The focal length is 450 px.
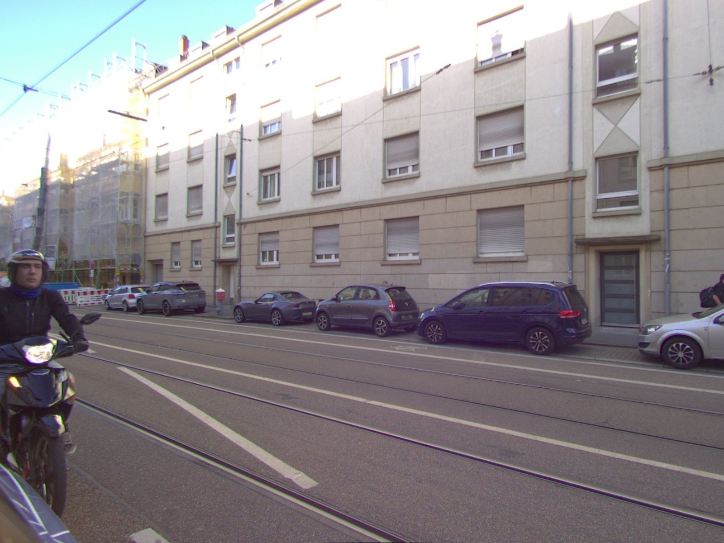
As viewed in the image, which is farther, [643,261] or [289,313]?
[289,313]

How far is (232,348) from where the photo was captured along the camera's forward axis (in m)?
10.6

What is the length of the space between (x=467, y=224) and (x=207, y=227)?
1664 cm

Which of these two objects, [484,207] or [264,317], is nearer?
[484,207]

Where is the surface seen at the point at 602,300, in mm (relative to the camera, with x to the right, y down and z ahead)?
(7221, 836, 13255)

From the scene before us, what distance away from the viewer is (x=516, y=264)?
47.7 feet

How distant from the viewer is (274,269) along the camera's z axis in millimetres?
22560

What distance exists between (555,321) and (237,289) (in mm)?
18260

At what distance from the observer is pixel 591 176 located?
43.1 feet

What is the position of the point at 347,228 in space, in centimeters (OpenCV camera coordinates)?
(-62, -182, 1950)

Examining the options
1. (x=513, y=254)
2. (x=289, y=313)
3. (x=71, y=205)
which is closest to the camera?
(x=513, y=254)

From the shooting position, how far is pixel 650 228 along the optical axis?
1210 cm

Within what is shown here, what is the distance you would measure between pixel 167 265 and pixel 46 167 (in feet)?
63.2

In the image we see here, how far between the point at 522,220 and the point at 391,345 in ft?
21.3

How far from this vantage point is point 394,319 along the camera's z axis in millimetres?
13213

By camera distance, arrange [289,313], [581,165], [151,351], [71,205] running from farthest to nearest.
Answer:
[71,205]
[289,313]
[581,165]
[151,351]

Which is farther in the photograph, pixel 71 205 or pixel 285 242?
pixel 71 205

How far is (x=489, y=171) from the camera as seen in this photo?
1521 centimetres

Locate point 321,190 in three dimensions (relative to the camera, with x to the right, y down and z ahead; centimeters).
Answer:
(-189, -364, 2098)

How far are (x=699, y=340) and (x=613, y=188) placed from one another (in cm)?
896

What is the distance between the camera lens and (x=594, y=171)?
42.8 feet

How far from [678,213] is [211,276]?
890 inches

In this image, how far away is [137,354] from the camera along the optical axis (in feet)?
31.4
